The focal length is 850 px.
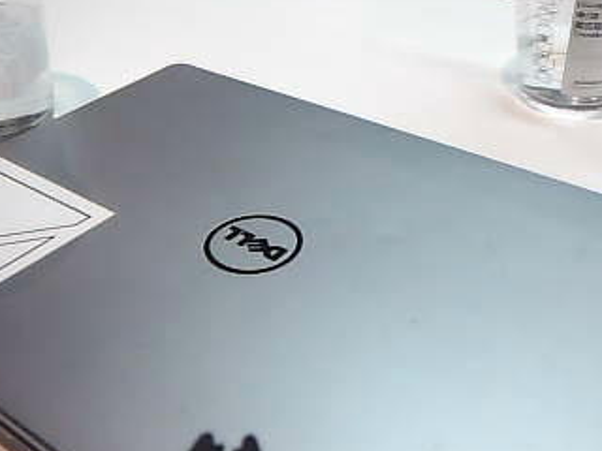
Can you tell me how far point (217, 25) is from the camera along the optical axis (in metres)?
0.612

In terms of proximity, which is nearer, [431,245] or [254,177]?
[431,245]

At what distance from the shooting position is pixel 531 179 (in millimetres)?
381

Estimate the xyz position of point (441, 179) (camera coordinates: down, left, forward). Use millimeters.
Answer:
(-21, -63, 385)

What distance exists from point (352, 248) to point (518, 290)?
6.6 cm

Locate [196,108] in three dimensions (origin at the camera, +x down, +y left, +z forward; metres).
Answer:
(-0.063, 0.056, 0.453)

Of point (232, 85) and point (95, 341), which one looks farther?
point (232, 85)

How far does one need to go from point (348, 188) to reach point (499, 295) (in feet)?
0.301

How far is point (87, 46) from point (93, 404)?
14.31 inches

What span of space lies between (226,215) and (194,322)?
67 mm

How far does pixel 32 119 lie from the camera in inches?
18.29

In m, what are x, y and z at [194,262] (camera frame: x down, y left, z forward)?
(0.014, 0.042, 0.342)

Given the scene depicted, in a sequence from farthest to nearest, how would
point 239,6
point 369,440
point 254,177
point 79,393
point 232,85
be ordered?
1. point 239,6
2. point 232,85
3. point 254,177
4. point 79,393
5. point 369,440

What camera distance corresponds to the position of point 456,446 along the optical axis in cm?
26.5

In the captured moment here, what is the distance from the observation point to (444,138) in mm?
465

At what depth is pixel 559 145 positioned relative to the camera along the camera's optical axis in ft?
1.494

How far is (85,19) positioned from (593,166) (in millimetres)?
386

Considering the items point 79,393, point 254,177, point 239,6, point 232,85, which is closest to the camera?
point 79,393

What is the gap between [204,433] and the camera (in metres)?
0.270

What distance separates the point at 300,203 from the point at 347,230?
0.028 meters

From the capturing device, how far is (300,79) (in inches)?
20.92

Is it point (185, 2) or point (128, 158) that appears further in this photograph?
point (185, 2)

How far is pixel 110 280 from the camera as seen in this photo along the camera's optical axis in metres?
0.335
